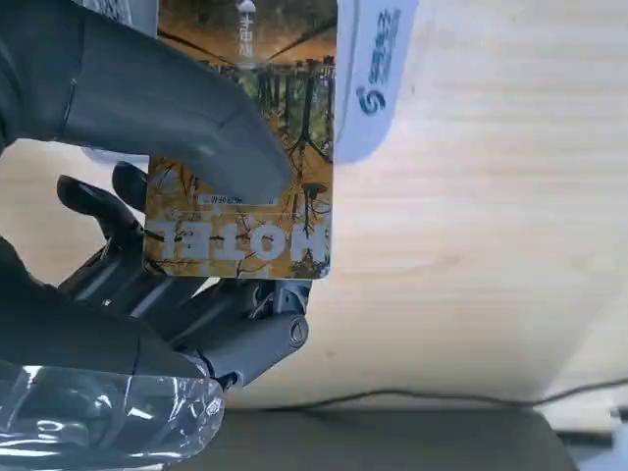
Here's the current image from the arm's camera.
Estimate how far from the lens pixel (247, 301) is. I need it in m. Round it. It's about 0.13 meters away.
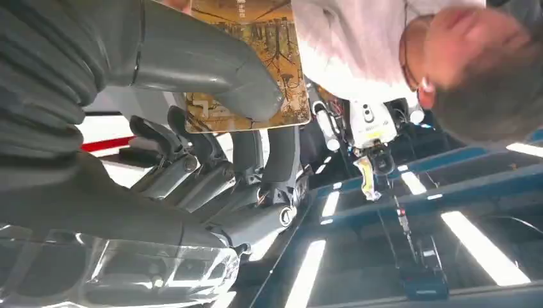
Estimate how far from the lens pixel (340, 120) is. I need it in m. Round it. It's about 2.14 meters away.
